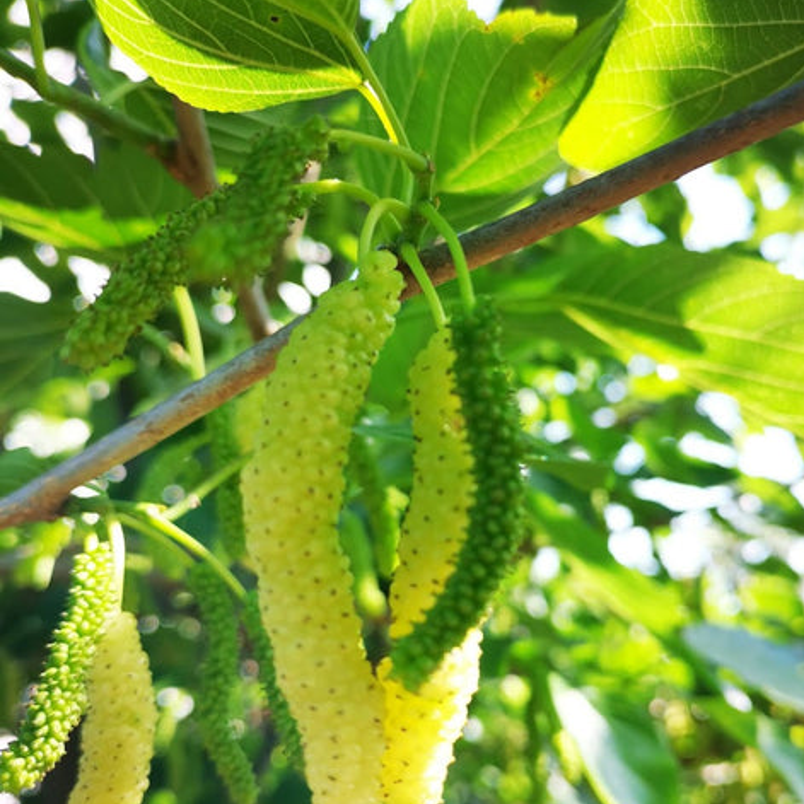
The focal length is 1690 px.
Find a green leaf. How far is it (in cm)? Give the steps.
Location: (478, 98)
Edges: (441, 207), (514, 12)
Span in the image = √((514 - 441)² + (207 - 12)²) = 208 px
True span ≈ 3.3 cm
Distance from the camera = focal length · true span / span in the image = 1690 · 3.3 / 208 = 26.8 cm
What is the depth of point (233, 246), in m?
0.204
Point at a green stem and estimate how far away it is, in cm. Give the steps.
Location: (181, 538)
Edges: (122, 512), (244, 589)
Span in the image = √((244 - 122)² + (589 - 512)²) = 144 px
True span ≈ 2.2 cm
Distance from the camera = focal length · true span / span in the image = 1690 · 2.2 / 144 = 25.8 cm
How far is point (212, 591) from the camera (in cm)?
27.7
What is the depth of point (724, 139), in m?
0.229
